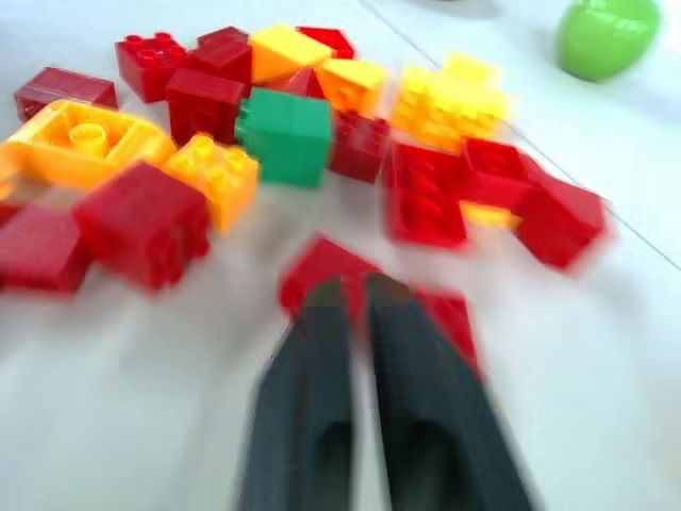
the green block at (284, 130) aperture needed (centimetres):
4
